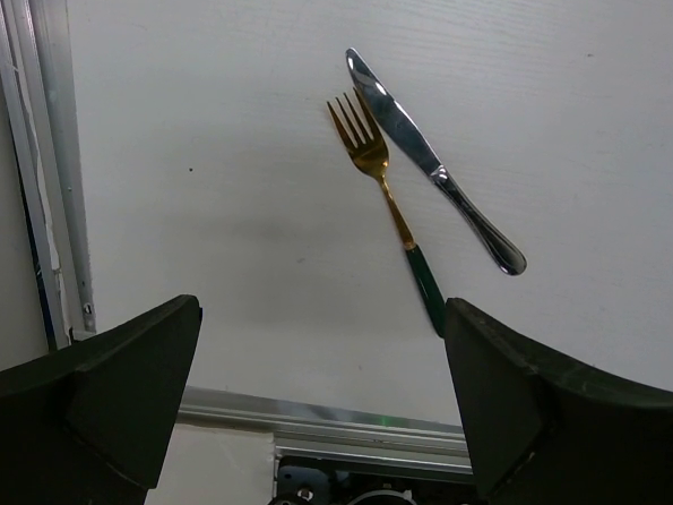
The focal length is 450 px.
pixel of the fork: (370, 157)
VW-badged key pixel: no VW-badged key in view
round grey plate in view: 0
